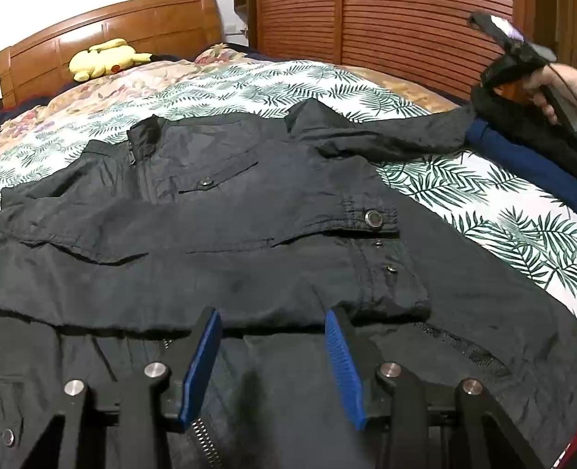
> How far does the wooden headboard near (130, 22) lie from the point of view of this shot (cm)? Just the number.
113.5
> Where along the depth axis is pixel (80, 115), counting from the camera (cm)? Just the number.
75.9
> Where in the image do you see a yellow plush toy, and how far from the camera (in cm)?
(107, 59), 105.4 cm
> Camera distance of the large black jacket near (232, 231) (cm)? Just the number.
25.0
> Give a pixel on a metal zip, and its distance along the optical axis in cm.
(213, 453), 10.5 cm
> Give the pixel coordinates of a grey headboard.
No grey headboard in view
